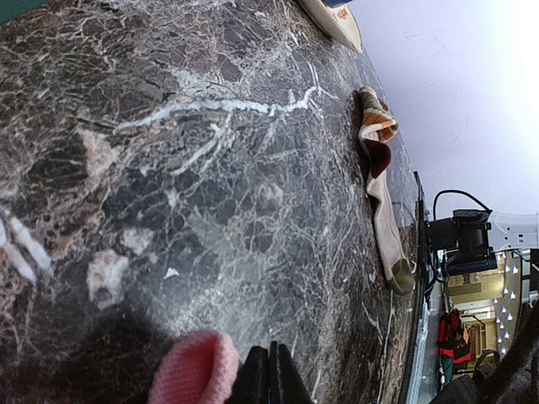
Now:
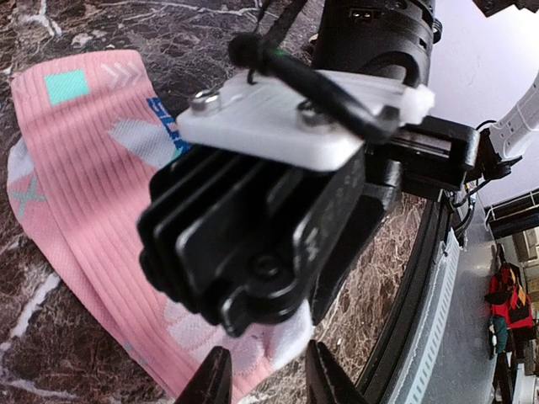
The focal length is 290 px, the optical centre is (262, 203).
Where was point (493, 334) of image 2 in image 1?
[442, 374]
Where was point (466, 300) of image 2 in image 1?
[428, 357]
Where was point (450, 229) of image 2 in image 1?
[424, 299]
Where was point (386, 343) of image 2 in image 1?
out of view
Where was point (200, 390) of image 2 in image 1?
on the gripper
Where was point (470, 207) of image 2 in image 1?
[438, 269]
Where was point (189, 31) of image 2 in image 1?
[271, 173]
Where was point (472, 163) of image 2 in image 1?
moved
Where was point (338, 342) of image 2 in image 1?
out of view
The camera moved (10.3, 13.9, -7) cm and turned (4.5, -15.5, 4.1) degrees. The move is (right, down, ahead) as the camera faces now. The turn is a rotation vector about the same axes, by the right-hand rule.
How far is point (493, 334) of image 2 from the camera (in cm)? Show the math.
Match in image 1: (442, 374)
Lens distortion: too large to triangulate
Estimated depth ~ 41.5 cm
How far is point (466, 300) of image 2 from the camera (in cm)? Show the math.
Match in image 1: (428, 357)
Lens distortion: too large to triangulate
Estimated depth ~ 38.7 cm
